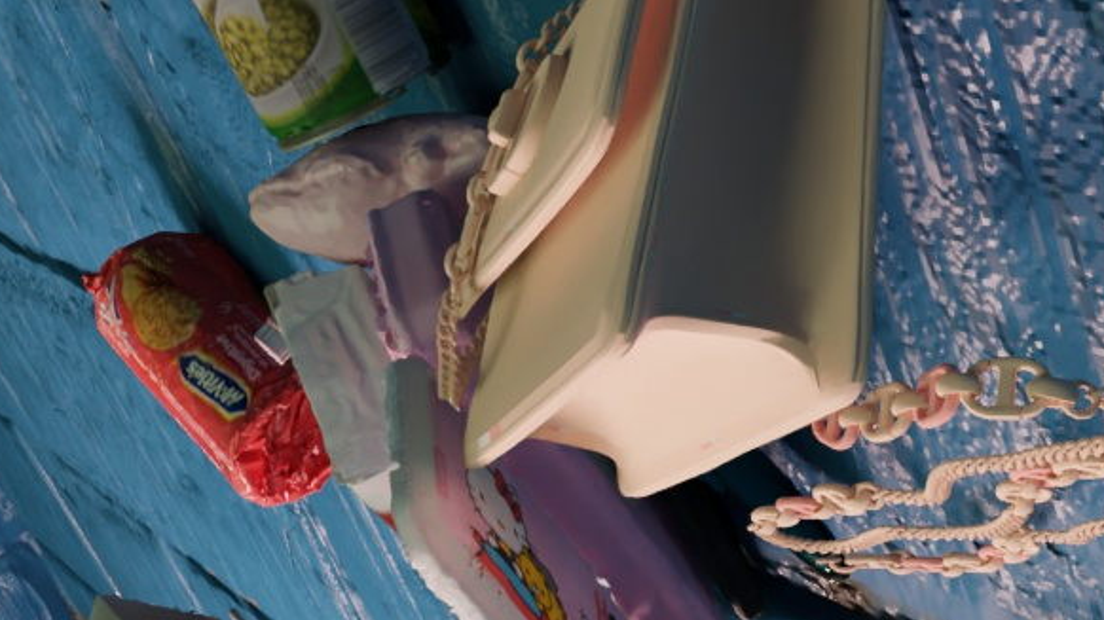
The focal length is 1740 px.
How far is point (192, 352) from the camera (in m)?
0.868
